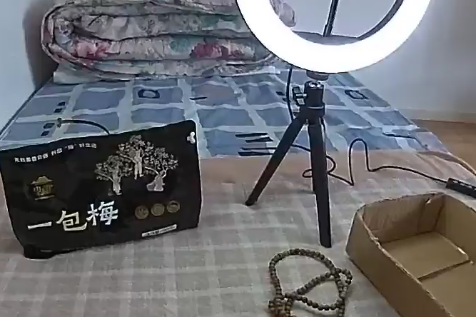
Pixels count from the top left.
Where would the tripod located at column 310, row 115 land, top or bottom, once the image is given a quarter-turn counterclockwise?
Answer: top
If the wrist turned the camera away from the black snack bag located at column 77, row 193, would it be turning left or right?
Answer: right
